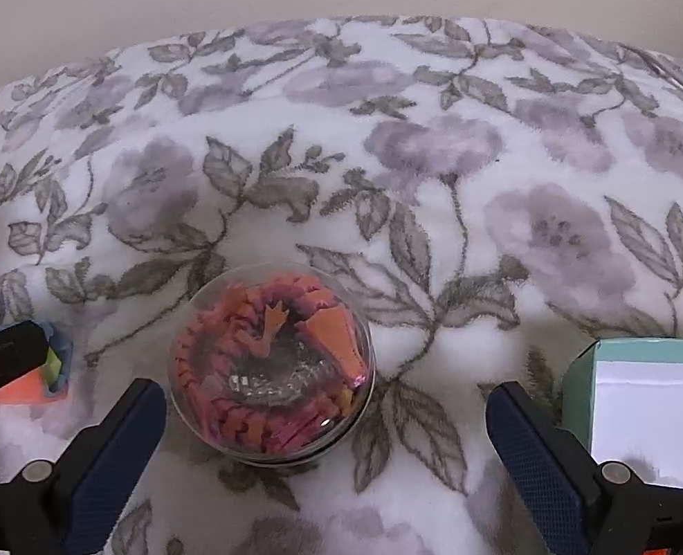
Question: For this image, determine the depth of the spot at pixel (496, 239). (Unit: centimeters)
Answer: 17.7 cm or so.

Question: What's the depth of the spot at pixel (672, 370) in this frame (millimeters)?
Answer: That's 126 mm.

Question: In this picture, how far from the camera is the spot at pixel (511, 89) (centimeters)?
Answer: 22.8 cm from the camera.

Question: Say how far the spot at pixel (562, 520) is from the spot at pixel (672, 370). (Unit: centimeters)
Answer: Roughly 10.2 cm in a straight line.

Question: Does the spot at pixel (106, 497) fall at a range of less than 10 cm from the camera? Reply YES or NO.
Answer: YES

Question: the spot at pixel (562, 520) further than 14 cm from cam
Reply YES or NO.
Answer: NO

